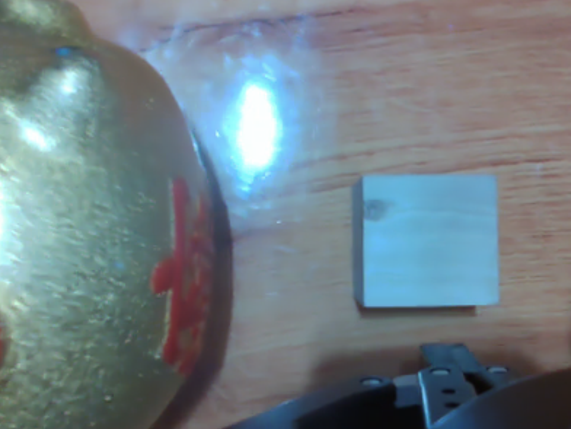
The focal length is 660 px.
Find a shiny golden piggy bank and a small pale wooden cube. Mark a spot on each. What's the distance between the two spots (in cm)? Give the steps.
Shiny golden piggy bank: at (18, 235), depth ≈ 16.6 cm
Small pale wooden cube: at (430, 240), depth ≈ 24.1 cm
Difference across the image ≈ 11.5 cm
Depth difference = 24.1 - 16.6 = 7.5 cm
Straight-line distance = sqrt(difference across the image^2 + depth difference^2) = sqrt(11.5^2 + 7.5^2) = 13.7 cm
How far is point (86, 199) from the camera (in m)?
0.175
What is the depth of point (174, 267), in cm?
19.5
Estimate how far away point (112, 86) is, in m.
0.184
